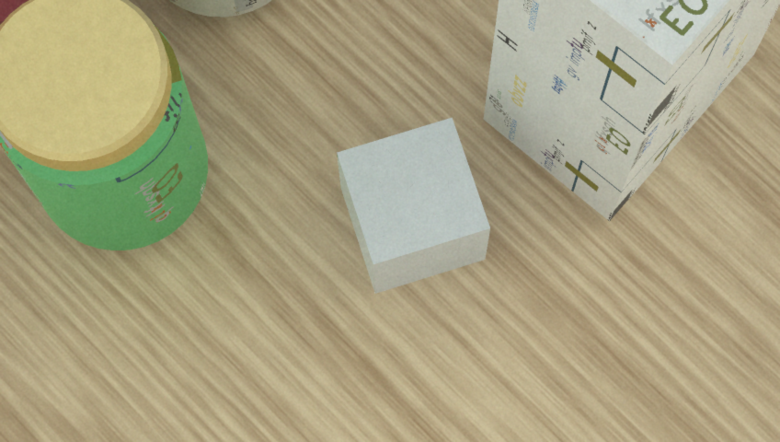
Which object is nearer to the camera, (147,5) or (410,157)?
(410,157)

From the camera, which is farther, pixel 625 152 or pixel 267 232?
pixel 267 232

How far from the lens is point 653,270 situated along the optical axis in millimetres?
696

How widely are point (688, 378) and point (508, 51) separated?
151 mm

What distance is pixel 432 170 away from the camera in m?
0.660

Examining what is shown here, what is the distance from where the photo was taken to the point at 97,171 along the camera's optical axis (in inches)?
23.94

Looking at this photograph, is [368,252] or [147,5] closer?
[368,252]

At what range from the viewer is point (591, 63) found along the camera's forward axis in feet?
1.909

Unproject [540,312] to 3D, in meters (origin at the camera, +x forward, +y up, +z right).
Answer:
(0.691, -0.035, 0.058)

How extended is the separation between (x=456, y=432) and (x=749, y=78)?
0.186 metres

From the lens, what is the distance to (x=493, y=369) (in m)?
0.685

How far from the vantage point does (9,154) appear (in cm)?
61.3

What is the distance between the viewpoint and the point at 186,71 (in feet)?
2.361

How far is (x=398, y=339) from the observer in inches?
27.12

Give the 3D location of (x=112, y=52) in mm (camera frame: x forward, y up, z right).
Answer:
(602, 57, -94)

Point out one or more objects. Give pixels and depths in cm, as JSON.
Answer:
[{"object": "block", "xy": [413, 204], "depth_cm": 65.7}]

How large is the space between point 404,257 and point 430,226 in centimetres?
1.5

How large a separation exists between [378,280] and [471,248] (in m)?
0.037
